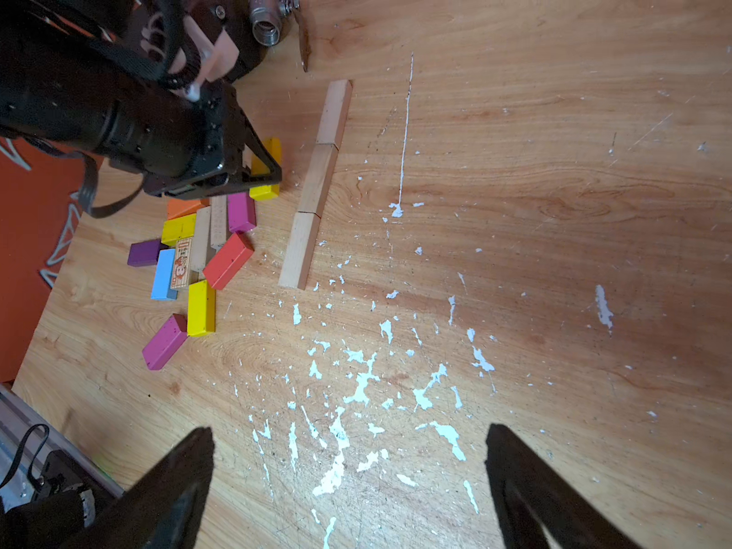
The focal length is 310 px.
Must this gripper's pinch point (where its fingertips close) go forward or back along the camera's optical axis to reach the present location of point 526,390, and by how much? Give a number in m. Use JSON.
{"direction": "forward", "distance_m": 0.138}

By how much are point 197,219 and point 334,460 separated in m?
0.31

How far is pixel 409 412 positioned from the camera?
0.26 meters

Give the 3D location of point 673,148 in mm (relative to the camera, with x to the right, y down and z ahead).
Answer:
(227, -87, 238)

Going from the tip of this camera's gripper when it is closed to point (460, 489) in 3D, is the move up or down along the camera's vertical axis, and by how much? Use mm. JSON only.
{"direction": "down", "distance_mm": 99}

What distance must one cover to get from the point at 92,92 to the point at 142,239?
12.31 inches

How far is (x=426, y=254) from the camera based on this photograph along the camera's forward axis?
0.28m

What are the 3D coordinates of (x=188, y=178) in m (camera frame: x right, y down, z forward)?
(-0.143, -0.072, 0.238)

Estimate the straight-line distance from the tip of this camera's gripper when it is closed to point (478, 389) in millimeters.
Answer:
177

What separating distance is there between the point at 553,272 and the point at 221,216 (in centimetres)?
35.3

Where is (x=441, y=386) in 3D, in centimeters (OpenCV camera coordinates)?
(6.0, 8.4, 25.4)

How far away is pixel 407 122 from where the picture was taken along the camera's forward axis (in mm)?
322

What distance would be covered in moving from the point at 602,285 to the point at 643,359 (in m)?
0.05

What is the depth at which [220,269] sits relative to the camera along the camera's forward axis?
1.143 feet

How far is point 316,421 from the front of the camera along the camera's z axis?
282mm

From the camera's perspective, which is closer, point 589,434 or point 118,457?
point 589,434

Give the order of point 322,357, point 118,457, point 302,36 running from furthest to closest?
point 302,36 → point 118,457 → point 322,357

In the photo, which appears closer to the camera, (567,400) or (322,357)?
(567,400)

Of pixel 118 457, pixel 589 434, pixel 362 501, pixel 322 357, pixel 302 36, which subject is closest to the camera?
pixel 589 434

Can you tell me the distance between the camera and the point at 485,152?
28.6 cm

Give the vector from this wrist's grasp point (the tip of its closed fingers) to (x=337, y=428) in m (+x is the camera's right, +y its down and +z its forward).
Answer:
(-0.022, 0.079, 0.178)

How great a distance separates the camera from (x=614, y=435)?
21.3cm

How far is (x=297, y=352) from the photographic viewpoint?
0.31 metres

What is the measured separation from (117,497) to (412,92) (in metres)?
0.54

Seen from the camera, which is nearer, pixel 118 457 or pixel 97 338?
pixel 118 457

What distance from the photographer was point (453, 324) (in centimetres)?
26.2

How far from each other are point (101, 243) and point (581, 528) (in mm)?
625
